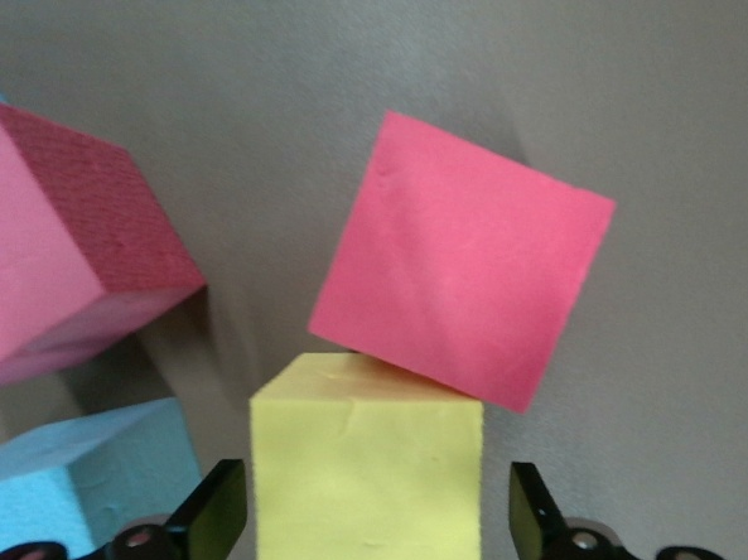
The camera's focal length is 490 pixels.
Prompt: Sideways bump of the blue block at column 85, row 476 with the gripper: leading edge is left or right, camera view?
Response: Left.

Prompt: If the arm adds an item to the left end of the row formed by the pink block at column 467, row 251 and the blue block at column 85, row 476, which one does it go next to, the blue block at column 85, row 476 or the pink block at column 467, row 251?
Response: The blue block.

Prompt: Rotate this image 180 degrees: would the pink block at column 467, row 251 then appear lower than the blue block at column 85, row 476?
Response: Yes.

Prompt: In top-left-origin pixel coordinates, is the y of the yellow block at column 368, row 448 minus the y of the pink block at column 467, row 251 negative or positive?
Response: Positive.

